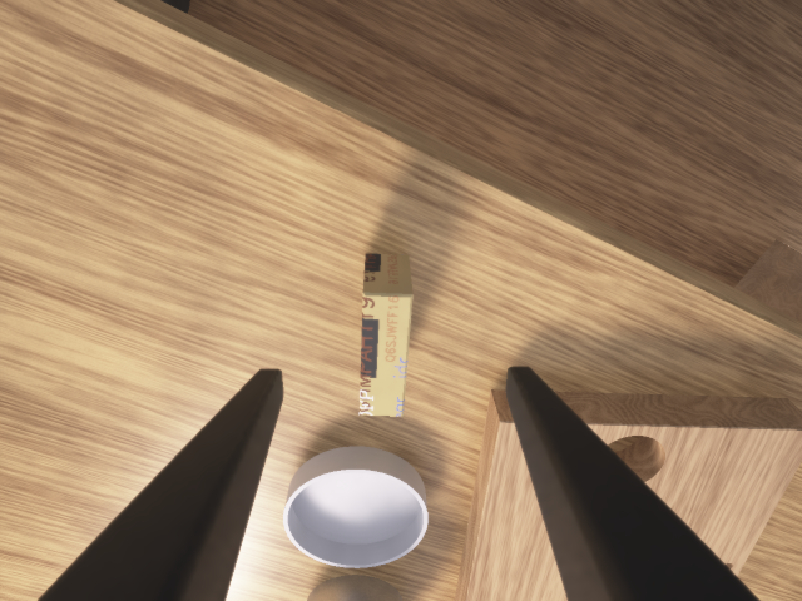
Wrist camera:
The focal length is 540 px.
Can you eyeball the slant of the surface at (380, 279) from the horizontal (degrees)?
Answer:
90°.
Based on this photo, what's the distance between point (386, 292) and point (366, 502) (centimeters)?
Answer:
13.6 centimeters.
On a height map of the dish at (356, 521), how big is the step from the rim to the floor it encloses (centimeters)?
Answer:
1.2 centimeters.
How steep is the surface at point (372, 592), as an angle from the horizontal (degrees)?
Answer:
84°.
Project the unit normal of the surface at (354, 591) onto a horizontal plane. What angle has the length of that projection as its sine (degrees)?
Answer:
84°.
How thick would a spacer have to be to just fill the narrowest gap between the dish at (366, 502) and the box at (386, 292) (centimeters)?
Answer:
4.6 centimeters.
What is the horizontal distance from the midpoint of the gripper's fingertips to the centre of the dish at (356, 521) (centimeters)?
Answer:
12.5 centimeters.
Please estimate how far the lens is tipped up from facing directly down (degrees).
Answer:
29°.
